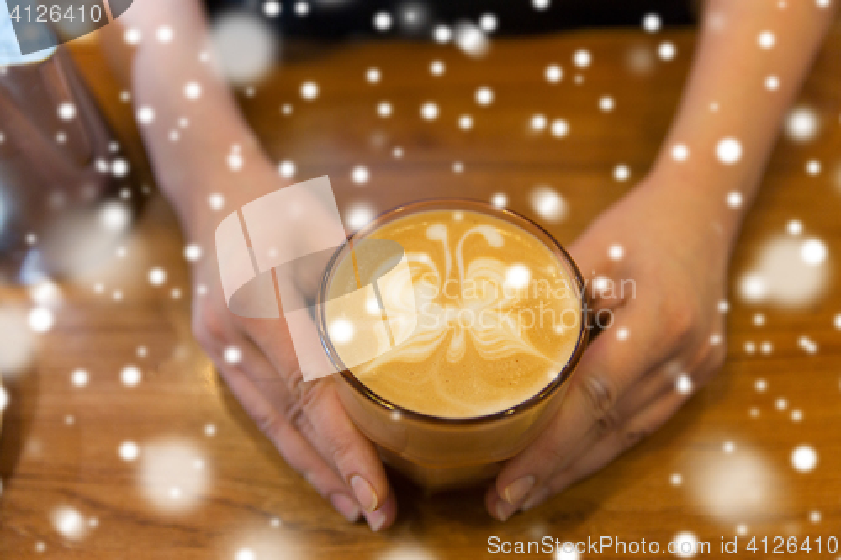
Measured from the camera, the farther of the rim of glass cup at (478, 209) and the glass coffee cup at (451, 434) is the rim of glass cup.
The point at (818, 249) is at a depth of 38 centimetres.
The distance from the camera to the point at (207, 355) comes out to 35 centimetres.
